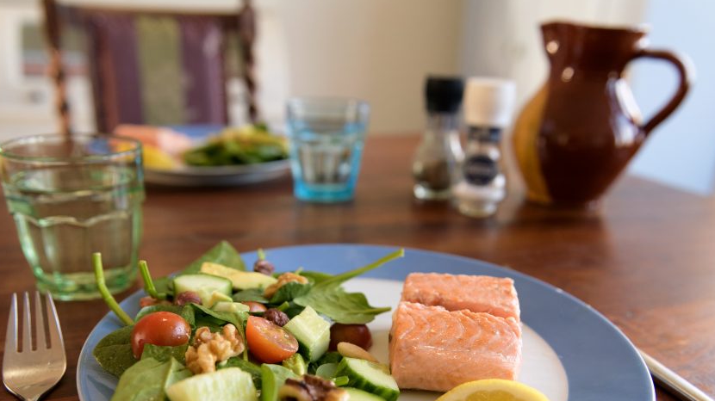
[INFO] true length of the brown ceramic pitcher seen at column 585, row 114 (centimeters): 17.9
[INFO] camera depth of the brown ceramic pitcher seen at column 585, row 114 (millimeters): 761
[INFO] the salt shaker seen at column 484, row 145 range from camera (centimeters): 76.3
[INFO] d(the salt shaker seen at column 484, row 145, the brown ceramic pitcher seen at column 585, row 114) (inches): 3.8
